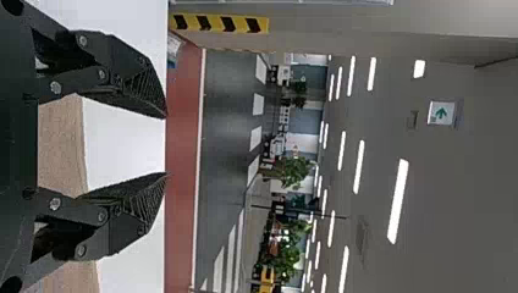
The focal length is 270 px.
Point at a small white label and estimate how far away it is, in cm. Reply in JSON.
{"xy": [441, 112], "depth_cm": 267.2}
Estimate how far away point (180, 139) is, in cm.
259.3
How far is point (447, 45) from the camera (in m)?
1.96
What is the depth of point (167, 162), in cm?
239.0
